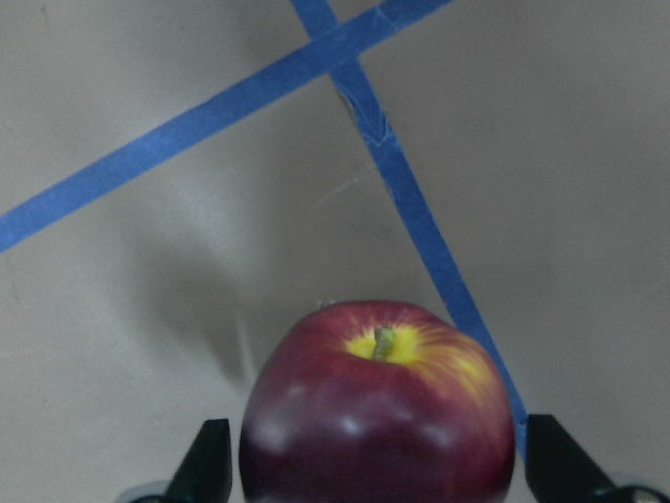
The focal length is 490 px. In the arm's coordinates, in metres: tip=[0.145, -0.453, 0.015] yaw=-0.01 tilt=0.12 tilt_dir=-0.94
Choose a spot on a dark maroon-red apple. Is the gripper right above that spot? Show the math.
Dark maroon-red apple: pixel (378, 406)
Spot straight below the gripper: (375, 427)
Gap right in the image ~ -0.003 m
Gap up in the image ~ 0.023 m
Image right, in the arm's axes = (cos(yaw), sin(yaw)) = (cos(-0.01), sin(-0.01)) = (1.000, -0.010)
Image up, in the arm's axes = (-sin(yaw), cos(yaw)) = (0.010, 1.000)
Move = gap right * image right + gap up * image up = -0.003 * (1.000, -0.010) + 0.023 * (0.010, 1.000) = (-0.003, 0.023) m
Target = tip + move = (0.145, -0.453) + (-0.003, 0.023) = (0.142, -0.430) m
Length of the move = sqrt((-0.003)**2 + 0.023**2) = 0.023 m
Lined up (within 0.02 m)? 0.023 >= 0.02, so no
